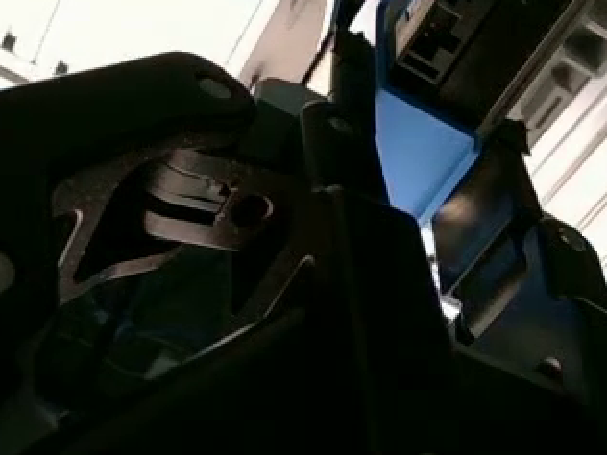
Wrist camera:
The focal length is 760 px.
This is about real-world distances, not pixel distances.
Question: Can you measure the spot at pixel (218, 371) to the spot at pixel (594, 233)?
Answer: 56.2 centimetres.

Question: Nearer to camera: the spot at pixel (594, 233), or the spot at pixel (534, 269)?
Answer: The spot at pixel (534, 269).

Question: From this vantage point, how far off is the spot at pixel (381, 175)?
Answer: 10.8 centimetres.

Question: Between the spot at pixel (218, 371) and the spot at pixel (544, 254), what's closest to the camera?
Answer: The spot at pixel (218, 371).

